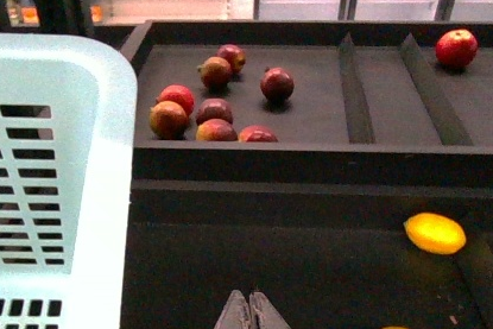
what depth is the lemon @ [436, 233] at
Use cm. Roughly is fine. 69 cm.
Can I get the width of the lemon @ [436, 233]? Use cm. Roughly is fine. 6 cm.
